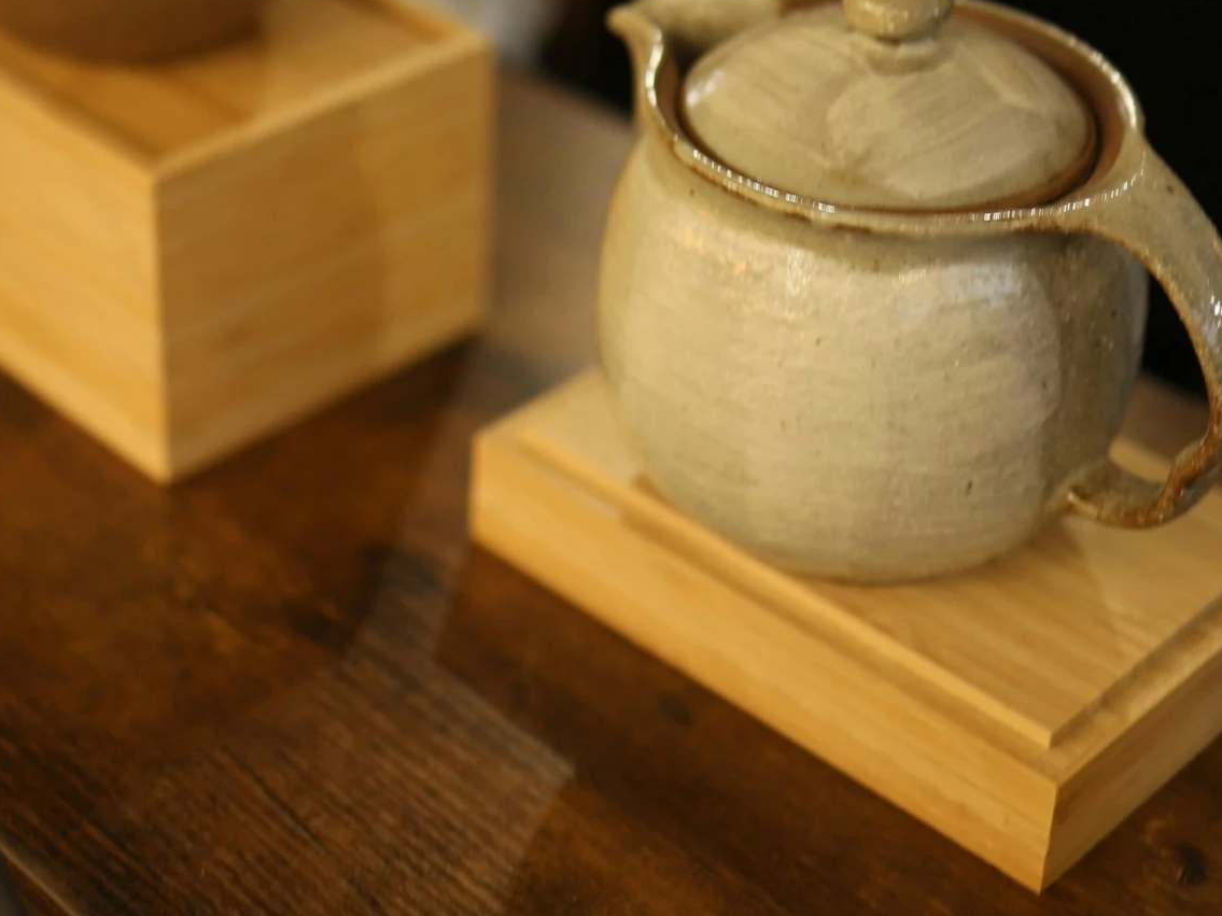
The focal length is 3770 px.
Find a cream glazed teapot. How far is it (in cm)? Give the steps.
Position in the image: (896, 275)
Edges: (613, 26), (1209, 481)
Span in pixels = √((1209 - 613)² + (481 - 26)²) = 750 px
Physical span ≈ 15.7 cm
Distance from the camera = focal length × physical span / span in pixels = 3770 × 15.7 / 750 = 78.9 cm
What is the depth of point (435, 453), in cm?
93.3
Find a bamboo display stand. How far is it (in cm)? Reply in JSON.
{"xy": [944, 653], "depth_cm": 80.5}
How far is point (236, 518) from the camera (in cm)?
90.8
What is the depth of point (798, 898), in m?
0.793
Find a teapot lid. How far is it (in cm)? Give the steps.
Position in the image: (888, 102)
Edges: (686, 82), (1091, 123)
Span in pixels = √((1091 - 686)² + (123 - 82)²) = 407 px
Physical span ≈ 8.5 cm
Distance from the camera = focal length × physical span / span in pixels = 3770 × 8.5 / 407 = 78.7 cm
